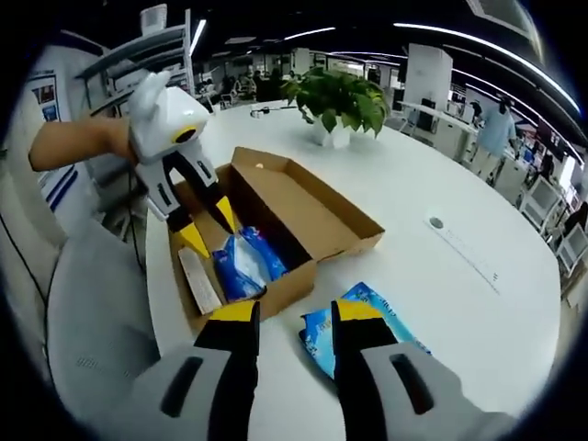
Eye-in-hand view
(1) From the camera, how far is the point at (340, 151)? Round it.
Solution: 64 cm
(2) Which is nearer in depth, the point at (325, 307) or the point at (246, 84)?
Solution: the point at (325, 307)
(3) what depth is the point at (193, 330) at
Round it.
Solution: 22 cm
